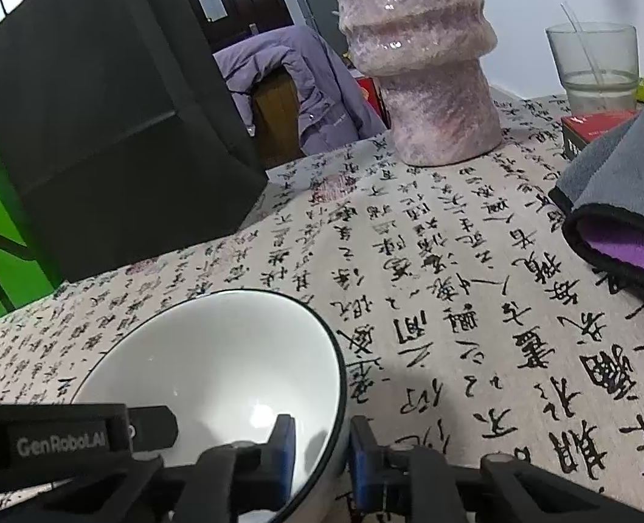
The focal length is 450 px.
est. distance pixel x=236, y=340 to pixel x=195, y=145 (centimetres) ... 28.4
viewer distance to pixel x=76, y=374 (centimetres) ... 32.9
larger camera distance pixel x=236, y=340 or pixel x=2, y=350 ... pixel x=2, y=350
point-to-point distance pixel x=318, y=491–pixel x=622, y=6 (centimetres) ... 72.8
